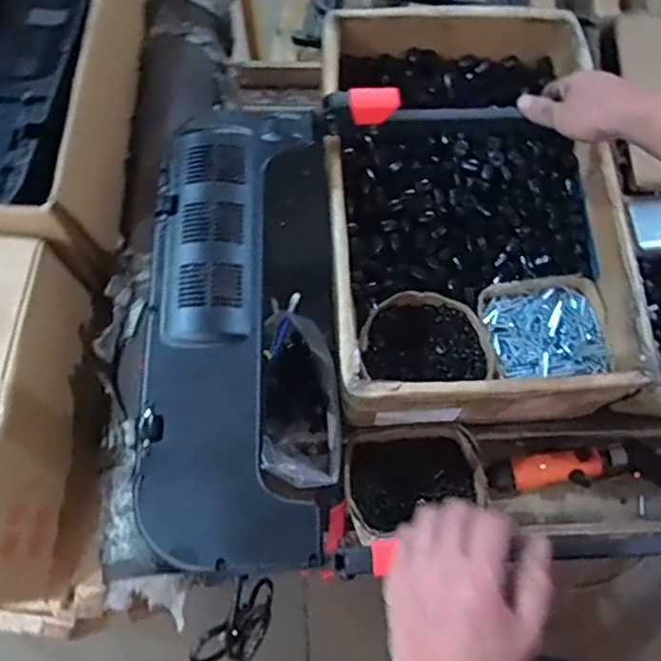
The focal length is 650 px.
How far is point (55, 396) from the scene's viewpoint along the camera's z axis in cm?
70.6

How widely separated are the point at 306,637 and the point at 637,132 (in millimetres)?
1154

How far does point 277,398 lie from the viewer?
0.860 m

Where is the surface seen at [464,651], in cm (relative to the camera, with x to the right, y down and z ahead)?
(8.8, 20.8, 42.7)

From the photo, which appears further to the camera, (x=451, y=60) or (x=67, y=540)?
(x=451, y=60)

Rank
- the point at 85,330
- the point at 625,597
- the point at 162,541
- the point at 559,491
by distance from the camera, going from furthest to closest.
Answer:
the point at 625,597
the point at 559,491
the point at 85,330
the point at 162,541

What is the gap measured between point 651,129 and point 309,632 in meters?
1.155

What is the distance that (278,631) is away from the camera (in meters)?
1.332

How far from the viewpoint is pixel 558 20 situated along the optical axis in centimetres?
83.9

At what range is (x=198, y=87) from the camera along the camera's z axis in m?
0.801

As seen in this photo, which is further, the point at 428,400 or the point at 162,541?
the point at 428,400

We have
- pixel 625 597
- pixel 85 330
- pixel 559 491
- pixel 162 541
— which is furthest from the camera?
pixel 625 597

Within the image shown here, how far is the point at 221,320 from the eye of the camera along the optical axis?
645mm

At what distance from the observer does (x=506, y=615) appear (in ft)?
1.448

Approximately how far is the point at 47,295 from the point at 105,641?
3.214 feet

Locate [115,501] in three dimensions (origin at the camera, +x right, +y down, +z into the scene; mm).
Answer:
(-206, 164, 643)

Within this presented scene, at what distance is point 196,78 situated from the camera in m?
0.802

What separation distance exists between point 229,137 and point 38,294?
25.8 cm

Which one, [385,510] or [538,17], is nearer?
[385,510]

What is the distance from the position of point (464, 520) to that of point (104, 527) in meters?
0.358

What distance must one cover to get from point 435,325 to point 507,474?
21.3 cm

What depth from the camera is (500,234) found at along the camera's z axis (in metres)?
0.869

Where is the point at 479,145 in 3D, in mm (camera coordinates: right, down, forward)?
(211, -262, 893)
